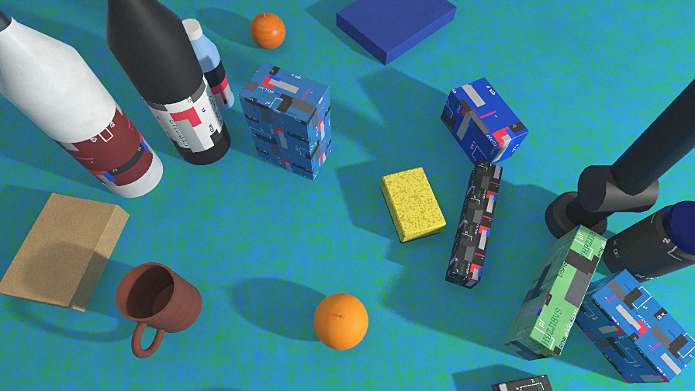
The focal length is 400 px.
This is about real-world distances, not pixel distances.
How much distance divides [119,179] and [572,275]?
2.078 feet

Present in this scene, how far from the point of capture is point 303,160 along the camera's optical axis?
0.602 m

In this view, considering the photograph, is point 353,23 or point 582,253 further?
point 353,23

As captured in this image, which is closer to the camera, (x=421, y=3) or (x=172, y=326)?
(x=172, y=326)

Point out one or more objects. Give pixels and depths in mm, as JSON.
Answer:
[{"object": "box", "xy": [474, 226], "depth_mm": 571}, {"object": "sponge", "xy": [412, 205], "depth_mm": 591}]

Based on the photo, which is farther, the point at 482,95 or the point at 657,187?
the point at 482,95

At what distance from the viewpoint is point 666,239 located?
484 millimetres

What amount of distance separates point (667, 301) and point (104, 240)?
813 mm

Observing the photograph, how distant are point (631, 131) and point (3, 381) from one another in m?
1.028

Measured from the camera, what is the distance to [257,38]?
73.4 centimetres

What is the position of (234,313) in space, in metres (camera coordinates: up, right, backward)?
(-0.164, -0.157, -0.553)

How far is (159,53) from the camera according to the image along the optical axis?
1.480ft

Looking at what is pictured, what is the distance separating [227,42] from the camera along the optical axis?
2.564 ft

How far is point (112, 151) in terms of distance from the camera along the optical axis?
1.734 ft

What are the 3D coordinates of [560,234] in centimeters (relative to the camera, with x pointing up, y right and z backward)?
(-5.9, 32.0, -59.6)

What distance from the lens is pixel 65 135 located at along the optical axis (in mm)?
475

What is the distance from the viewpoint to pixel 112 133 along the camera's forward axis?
514 millimetres

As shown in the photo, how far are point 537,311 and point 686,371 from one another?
0.241 m
